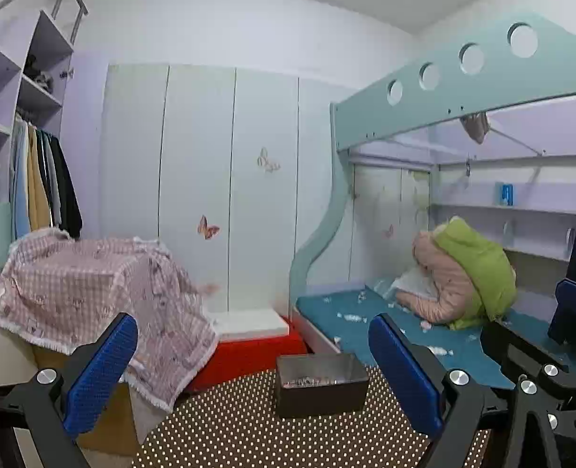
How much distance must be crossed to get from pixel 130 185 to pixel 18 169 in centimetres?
69.1

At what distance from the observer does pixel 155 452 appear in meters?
0.280

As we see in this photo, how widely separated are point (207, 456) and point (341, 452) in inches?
7.22

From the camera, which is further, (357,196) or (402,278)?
(357,196)

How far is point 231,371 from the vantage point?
1.324 metres

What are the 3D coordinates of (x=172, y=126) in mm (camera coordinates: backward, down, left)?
(-1434, -600, 626)

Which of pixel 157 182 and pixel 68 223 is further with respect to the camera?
pixel 157 182

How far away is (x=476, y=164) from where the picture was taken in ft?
5.494

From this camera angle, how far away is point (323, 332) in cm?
136.5

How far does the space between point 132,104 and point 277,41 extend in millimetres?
1000

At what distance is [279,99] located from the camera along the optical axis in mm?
1627

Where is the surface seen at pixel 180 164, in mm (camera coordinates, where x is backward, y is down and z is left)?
(-1478, -383, 579)

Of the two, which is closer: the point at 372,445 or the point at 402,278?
the point at 372,445

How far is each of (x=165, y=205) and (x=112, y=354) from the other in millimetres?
1524

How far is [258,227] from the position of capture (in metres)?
1.666

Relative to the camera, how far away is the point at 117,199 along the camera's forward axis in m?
1.370

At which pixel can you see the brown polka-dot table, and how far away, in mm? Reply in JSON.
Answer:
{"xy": [252, 463], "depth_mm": 292}

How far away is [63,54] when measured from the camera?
1033mm
